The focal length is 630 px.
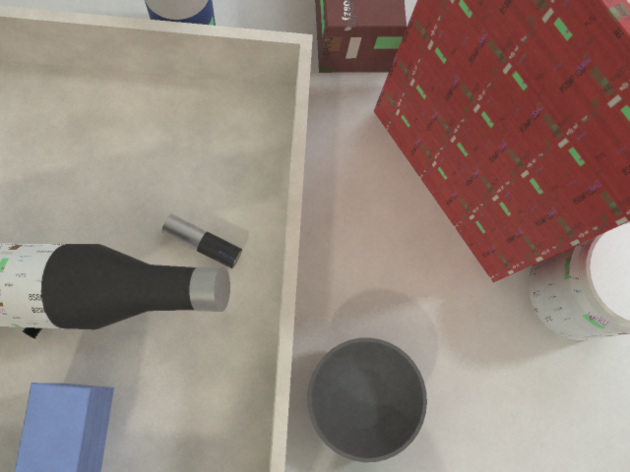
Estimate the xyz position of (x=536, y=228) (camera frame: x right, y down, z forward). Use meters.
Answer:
(0.150, -0.005, 0.424)

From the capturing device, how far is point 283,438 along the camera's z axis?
0.423 m

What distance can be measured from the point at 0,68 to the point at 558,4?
462mm

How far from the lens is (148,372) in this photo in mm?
495

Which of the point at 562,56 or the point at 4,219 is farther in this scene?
the point at 4,219

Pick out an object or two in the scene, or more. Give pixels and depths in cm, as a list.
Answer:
- bowl (366, 399): 50.2 cm
- battery (201, 241): 50.4 cm
- bottle (97, 286): 41.3 cm

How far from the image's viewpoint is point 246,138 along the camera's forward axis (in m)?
0.547

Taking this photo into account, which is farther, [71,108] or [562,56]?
[71,108]

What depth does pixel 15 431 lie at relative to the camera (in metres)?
0.478

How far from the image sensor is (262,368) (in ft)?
1.649

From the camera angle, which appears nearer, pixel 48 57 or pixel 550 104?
pixel 550 104

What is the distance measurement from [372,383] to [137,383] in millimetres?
186

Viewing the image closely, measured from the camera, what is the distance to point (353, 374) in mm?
506

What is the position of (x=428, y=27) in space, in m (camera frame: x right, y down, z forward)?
(0.074, -0.136, 0.407)

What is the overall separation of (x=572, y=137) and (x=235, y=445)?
1.085 ft

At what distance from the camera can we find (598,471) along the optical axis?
0.507 meters

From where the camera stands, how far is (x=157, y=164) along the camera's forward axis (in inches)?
21.07

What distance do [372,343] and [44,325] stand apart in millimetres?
238
